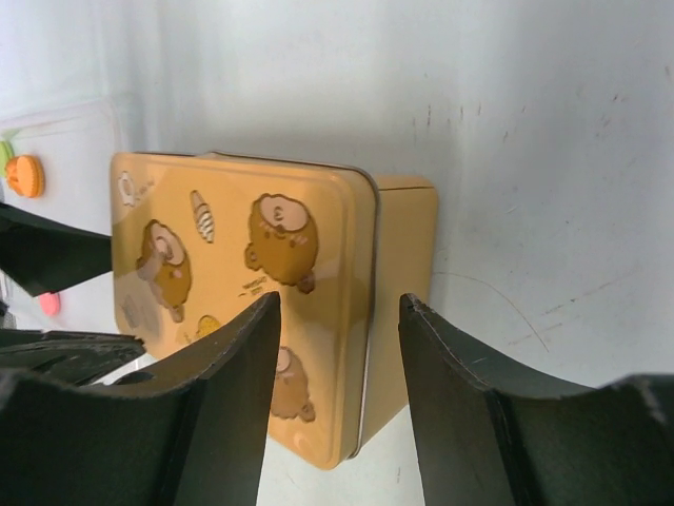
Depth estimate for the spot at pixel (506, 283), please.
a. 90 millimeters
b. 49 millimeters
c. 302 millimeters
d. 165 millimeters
d. 165 millimeters
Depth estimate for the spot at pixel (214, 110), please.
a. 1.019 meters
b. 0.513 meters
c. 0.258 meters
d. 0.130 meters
c. 0.258 meters
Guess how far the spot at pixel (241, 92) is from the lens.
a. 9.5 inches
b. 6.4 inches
a. 9.5 inches
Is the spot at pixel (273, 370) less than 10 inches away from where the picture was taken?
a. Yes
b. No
a. Yes
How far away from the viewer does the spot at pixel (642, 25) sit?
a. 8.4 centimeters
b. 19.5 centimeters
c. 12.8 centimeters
c. 12.8 centimeters
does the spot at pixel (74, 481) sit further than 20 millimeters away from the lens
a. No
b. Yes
b. Yes
